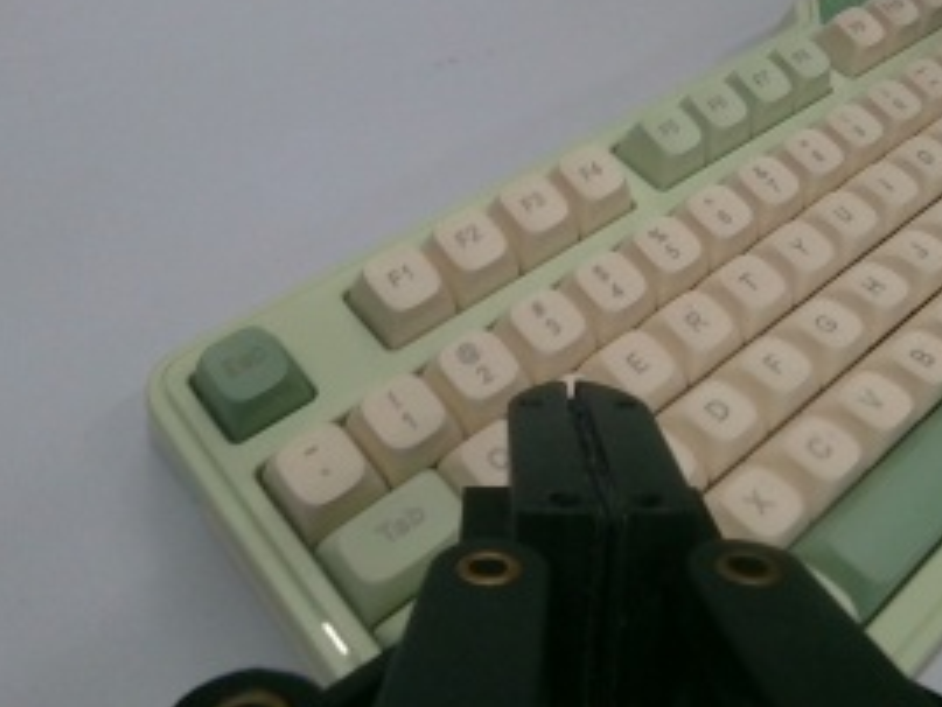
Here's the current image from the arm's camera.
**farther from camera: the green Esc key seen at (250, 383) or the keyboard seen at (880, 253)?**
The keyboard

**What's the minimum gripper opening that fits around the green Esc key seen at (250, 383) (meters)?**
Approximately 0.018 m

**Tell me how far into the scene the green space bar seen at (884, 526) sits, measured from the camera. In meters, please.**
Approximately 0.144 m

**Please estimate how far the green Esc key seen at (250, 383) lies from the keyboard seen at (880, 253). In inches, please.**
Approximately 5.9 in

